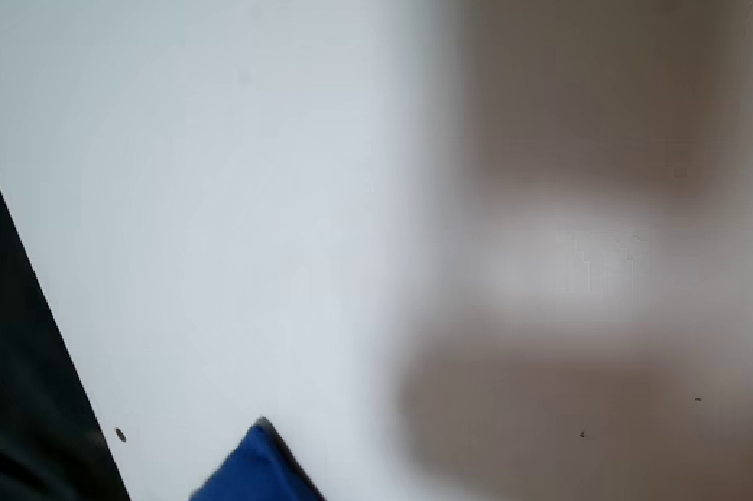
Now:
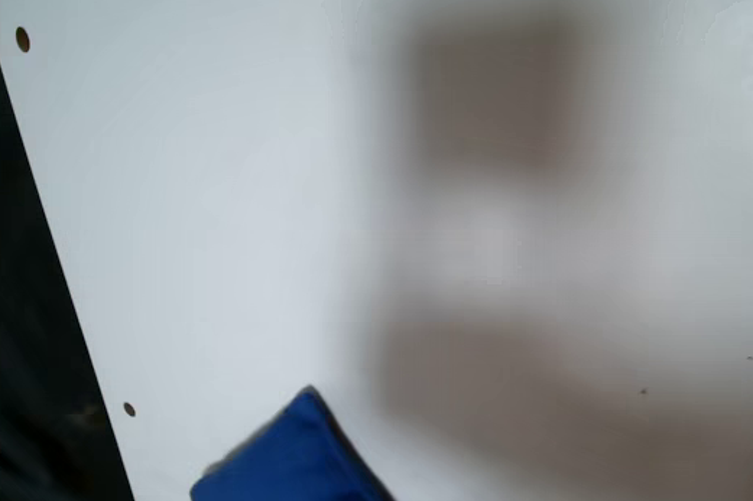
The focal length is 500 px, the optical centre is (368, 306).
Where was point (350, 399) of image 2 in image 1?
[305, 431]
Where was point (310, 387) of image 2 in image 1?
[262, 419]
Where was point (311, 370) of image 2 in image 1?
[266, 401]
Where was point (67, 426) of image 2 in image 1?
[89, 444]
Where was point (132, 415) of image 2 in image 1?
[123, 440]
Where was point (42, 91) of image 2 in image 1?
[2, 132]
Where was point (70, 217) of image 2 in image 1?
[42, 252]
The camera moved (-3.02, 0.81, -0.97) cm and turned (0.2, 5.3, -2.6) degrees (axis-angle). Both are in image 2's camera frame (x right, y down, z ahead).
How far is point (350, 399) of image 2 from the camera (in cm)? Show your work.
Match in image 1: (305, 431)
Lens distortion: small
Without the rotation = (305, 431) rotated by (-0.2, -5.3, 2.6) degrees = (251, 431)
Disparity in x = 251 - 350 = -99 px
Pixels from centre = 251 - 368 = -117 px
Depth = (focal length * move right - pixels from centre * move ahead) / disparity = (500 * (-3.02) - (-117) * (-0.97)) / (-99) = (-1510 - 113.49) / (-99) = -1623.49 / (-99) = 16.4 cm
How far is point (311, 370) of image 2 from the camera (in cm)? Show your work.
Match in image 1: (266, 401)
Lens distortion: small
Without the rotation = (266, 401) rotated by (-0.2, -5.3, 2.6) degrees = (212, 399)
Disparity in x = 212 - 311 = -99 px
Pixels from centre = 212 - 368 = -156 px
Depth = (focal length * move right - pixels from centre * move ahead) / disparity = (500 * (-3.02) - (-156) * (-0.97)) / (-99) = (-1510 - 151.32) / (-99) = -1661.32 / (-99) = 16.8 cm
